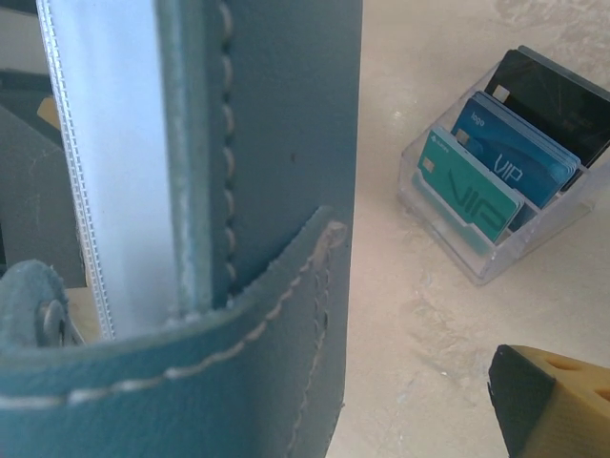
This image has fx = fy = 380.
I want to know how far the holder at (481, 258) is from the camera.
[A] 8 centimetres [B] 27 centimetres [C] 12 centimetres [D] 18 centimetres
[B] 27 centimetres
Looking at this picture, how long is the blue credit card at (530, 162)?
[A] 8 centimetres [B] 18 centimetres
[A] 8 centimetres
